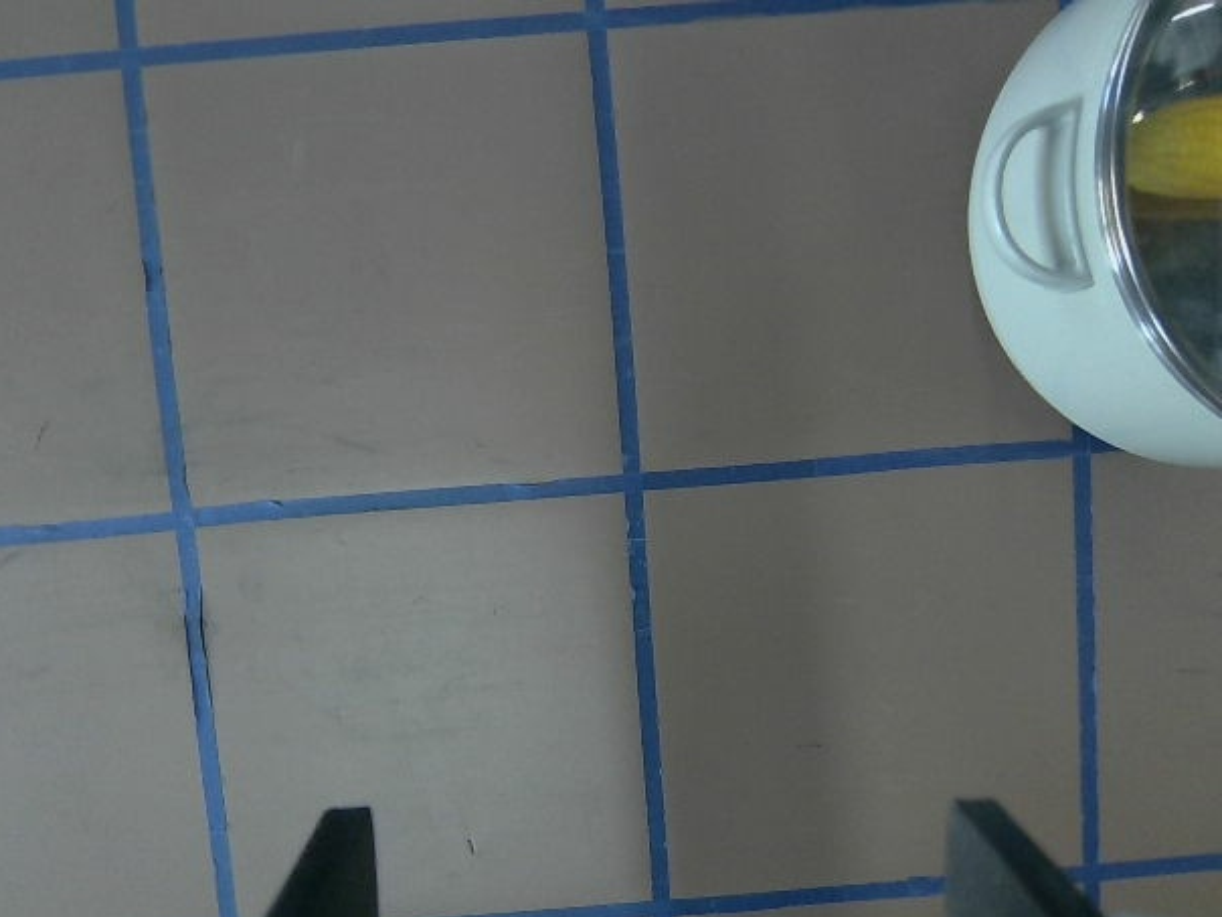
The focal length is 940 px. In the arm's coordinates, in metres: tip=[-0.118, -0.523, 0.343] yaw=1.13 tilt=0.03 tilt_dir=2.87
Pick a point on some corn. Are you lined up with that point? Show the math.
Corn: pixel (1174, 142)
Spot straight below the gripper: (607, 549)
Error right in the picture ≈ 0.253 m
Error up in the picture ≈ 0.189 m
Picture right, in the arm's axes = (cos(yaw), sin(yaw)) = (cos(1.13), sin(1.13)) = (0.427, 0.904)
Picture up, in the arm's axes = (-sin(yaw), cos(yaw)) = (-0.904, 0.427)
Move = error right * picture right + error up * picture up = 0.253 * (0.427, 0.904) + 0.189 * (-0.904, 0.427) = (-0.063, 0.309) m
New position = tip + move = (-0.118, -0.523) + (-0.063, 0.309) = (-0.181, -0.214) m
Distance to move = sqrt((-0.063)^2 + 0.309^2) = 0.315 m
Lined up (within 0.02 m)? 0.315 >= 0.02, so no
